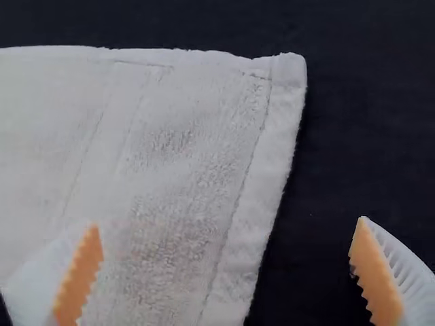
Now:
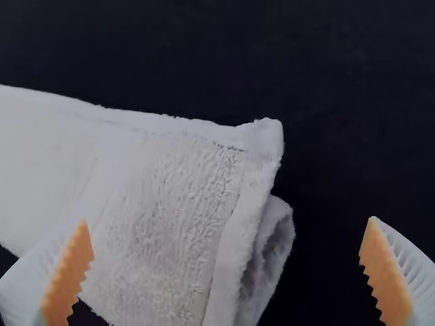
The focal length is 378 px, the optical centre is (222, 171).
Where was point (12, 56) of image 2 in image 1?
out of view
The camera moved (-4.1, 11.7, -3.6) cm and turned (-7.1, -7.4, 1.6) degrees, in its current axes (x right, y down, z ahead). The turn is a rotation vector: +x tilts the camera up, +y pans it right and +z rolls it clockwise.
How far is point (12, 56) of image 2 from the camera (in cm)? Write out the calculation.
Same point in image 1: out of view, so can't triangulate
Estimated depth ≈ 26.6 cm
